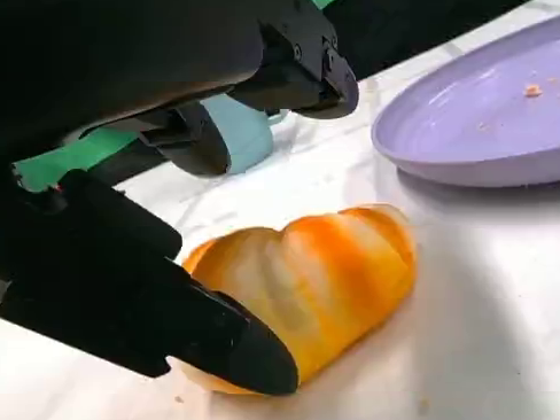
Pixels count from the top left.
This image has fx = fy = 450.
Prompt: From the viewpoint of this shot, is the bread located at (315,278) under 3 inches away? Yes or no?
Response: no

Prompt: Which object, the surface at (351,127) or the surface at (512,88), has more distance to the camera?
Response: the surface at (351,127)

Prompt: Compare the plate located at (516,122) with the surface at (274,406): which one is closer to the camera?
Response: the surface at (274,406)

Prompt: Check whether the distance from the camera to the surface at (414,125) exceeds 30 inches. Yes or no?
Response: no

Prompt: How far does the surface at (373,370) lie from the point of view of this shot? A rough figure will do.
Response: approximately 6 inches

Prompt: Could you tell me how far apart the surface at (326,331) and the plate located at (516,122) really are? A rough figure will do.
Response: approximately 7 inches

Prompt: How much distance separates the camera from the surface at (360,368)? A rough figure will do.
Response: approximately 6 inches

